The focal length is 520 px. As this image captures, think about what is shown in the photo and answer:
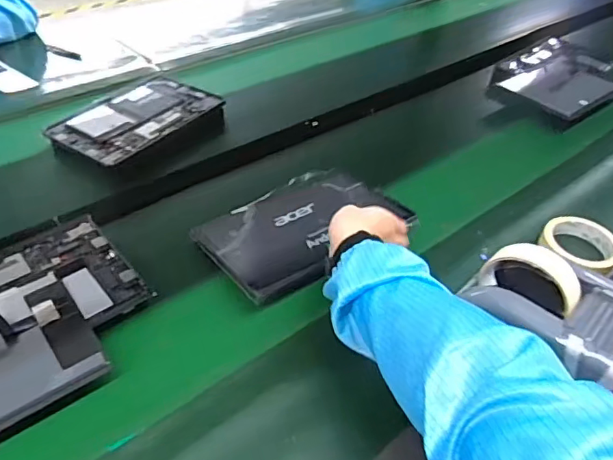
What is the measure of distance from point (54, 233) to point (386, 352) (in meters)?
0.45

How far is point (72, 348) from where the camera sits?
52.1 cm

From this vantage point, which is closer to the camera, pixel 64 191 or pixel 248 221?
pixel 248 221

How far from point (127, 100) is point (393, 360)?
694mm

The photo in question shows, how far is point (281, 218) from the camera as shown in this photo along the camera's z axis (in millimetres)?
703

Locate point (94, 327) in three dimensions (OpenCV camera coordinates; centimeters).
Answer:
(-22.0, 10.1, 54.2)

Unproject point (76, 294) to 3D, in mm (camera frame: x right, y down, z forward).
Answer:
(-251, 70, 574)

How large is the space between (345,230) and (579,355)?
0.810 ft

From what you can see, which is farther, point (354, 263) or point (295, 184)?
point (295, 184)

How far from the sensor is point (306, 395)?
51.2 cm

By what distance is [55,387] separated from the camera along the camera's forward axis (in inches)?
19.55

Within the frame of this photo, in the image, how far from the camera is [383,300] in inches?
17.72

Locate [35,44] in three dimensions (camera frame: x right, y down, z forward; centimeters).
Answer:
(-59.9, -41.1, 116.0)

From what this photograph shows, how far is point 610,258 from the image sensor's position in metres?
0.69

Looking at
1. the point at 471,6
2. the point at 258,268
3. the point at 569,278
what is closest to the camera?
the point at 569,278

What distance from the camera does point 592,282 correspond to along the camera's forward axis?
1.594 ft

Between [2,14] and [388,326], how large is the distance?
1090 millimetres

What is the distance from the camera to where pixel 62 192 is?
0.84m

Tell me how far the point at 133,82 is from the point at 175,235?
0.41 m

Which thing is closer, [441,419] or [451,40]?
[441,419]

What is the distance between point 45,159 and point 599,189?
86.4cm

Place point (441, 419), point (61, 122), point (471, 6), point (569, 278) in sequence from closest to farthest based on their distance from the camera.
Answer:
point (441, 419) < point (569, 278) < point (61, 122) < point (471, 6)

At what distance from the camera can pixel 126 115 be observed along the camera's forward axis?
0.86m
